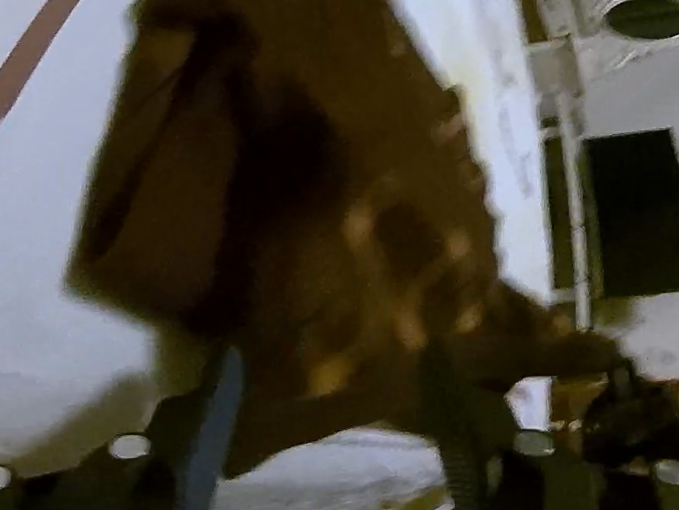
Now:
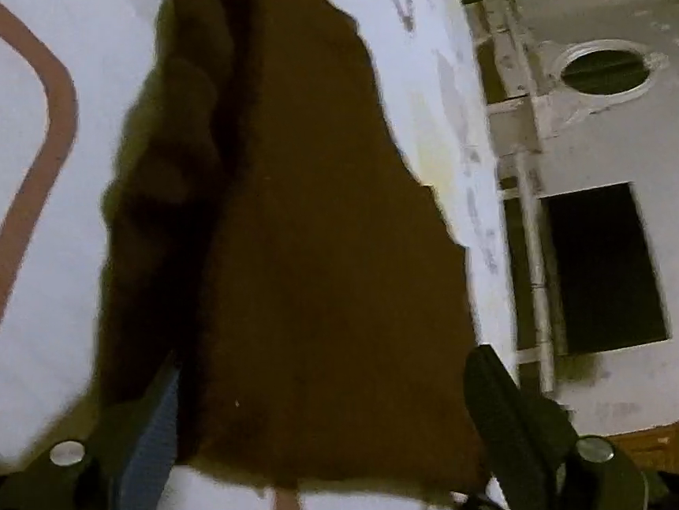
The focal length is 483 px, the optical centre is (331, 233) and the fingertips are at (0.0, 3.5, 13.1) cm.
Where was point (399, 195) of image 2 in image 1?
[424, 92]
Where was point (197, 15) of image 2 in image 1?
out of view
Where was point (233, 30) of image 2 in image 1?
out of view
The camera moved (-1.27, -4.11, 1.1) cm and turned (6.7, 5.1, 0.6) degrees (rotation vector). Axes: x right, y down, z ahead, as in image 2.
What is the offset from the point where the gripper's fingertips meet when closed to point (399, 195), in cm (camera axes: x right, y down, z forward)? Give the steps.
In image 1: (424, 92)
Lens distortion: too large to triangulate
Depth ≈ 31.4 cm
Right of the camera = (x − centre x) × depth / focal length = (399 − 331) × 31.4 / 483 = 4.4 cm
Down from the camera = (y − centre y) × depth / focal length = (195 − 233) × 31.4 / 483 = -2.5 cm
From the fingertips = (right, down, depth) − fingertips = (4.4, -2.5, 31.4) − (0.0, 3.5, 13.1) = (4.4, -6.0, 18.3) cm
If I closed now, would that point be between the fingertips? no
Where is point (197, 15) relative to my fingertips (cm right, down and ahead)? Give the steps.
In image 1: out of view, so can't triangulate
Depth ≈ 14.7 cm
Right of the camera ≈ -4.5 cm
Down from the camera ≈ -7.4 cm
From the fingertips = (right, down, depth) − fingertips = (-4.5, -7.4, 14.7) − (0.0, 3.5, 13.1) = (-4.5, -10.9, 1.6) cm
If I closed now, would that point be between the fingertips? no
